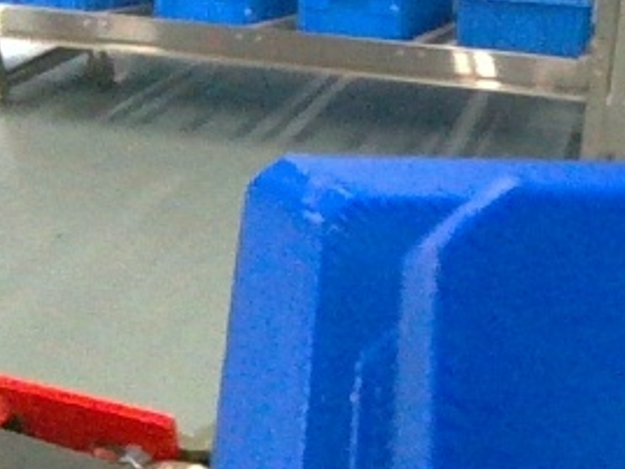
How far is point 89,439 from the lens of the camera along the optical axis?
488 mm

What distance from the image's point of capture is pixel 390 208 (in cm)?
6.6

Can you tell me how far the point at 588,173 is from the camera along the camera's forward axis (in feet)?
0.20

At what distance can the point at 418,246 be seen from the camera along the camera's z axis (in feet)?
0.21
